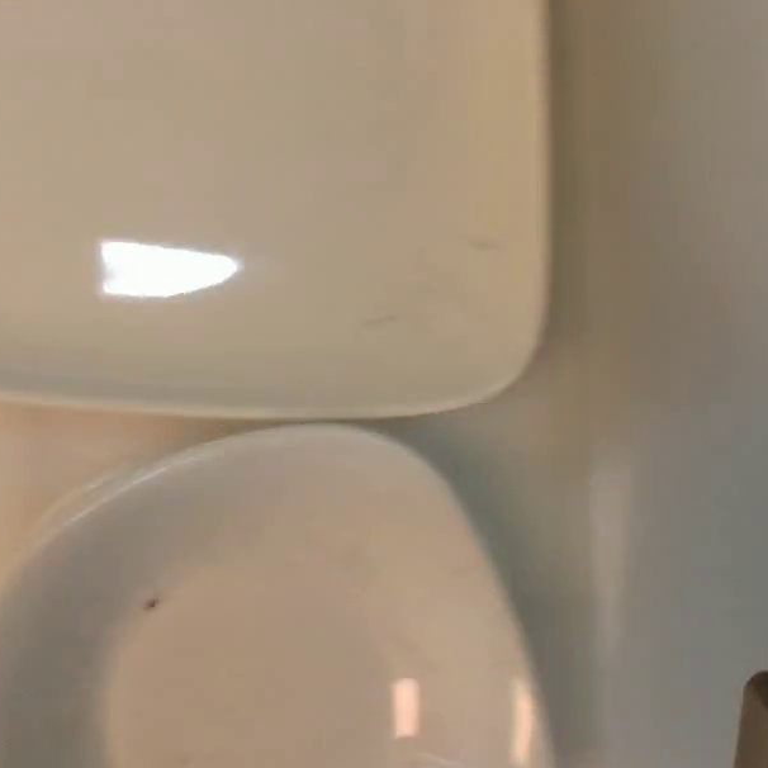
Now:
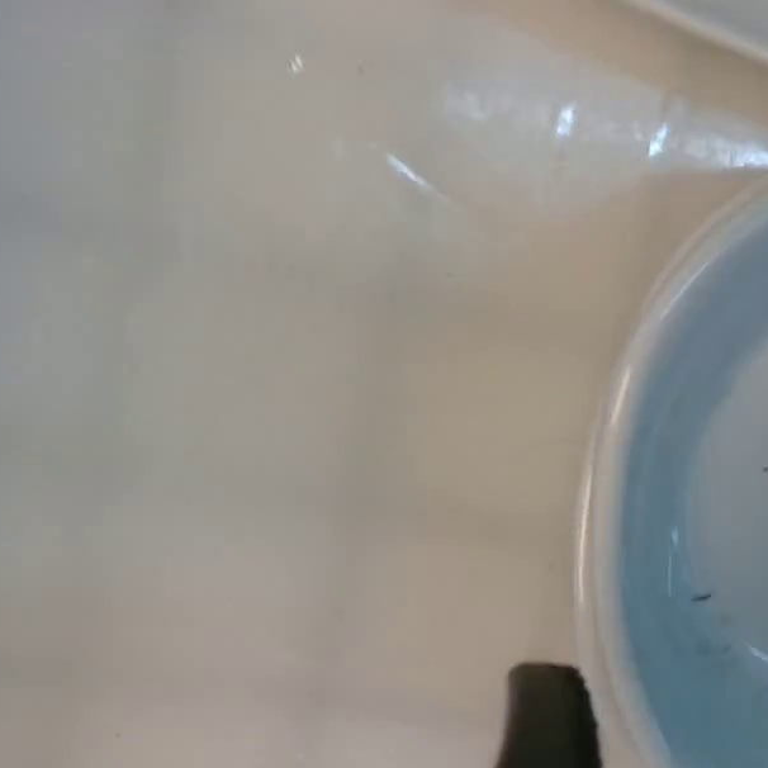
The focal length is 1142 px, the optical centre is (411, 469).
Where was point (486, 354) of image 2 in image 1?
out of view
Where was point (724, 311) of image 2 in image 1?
[59, 600]
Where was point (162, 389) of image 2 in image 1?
out of view
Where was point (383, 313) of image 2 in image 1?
out of view
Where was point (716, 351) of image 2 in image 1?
[68, 631]
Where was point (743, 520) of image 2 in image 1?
[138, 758]
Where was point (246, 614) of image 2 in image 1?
out of view
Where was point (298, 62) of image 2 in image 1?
out of view
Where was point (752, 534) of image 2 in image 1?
out of view
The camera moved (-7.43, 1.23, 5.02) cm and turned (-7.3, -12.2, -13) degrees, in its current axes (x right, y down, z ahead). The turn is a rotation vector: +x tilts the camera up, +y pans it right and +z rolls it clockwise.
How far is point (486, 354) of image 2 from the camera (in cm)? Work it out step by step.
Same point in image 1: out of view, so can't triangulate
Estimated depth ≈ 21.9 cm
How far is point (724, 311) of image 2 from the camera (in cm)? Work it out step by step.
Same point in image 1: (59, 600)
Lens distortion: small
With the camera's turn undone = (59, 600) rotated by (7.3, 12.2, 13) degrees = (308, 400)
Shift in x = 308 − 724 = -416 px
Pixels from centre = 308 − 411 = -103 px
Depth = (focal length × move right − pixels from centre × move ahead) / shift = (1142 × (-7.43) − (-103) × 5.02) / (-416) = (-8485.06 − (-517.06)) / (-416) = -7968 / (-416) = 19.2 cm
